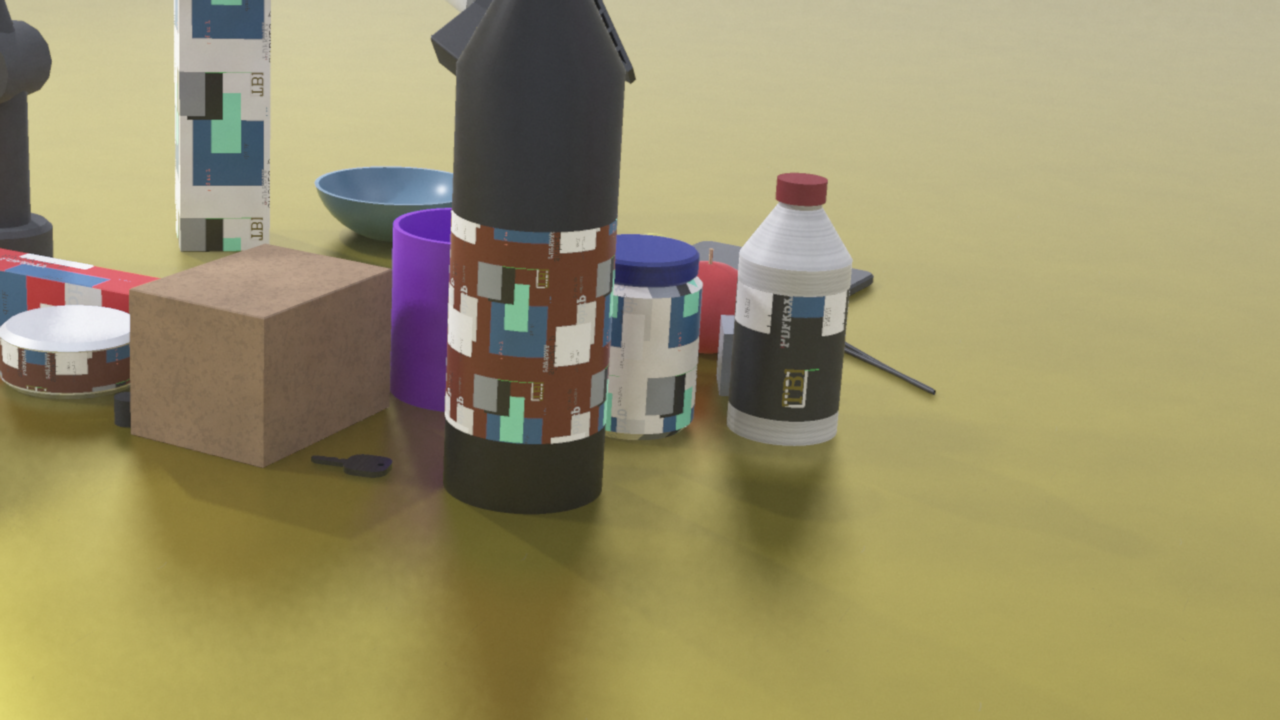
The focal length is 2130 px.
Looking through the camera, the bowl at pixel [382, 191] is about 5.6 feet away.
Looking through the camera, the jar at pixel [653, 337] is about 4.0 feet away.
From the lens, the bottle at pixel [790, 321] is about 4.1 feet away.
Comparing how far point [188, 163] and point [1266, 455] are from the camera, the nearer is point [1266, 455].
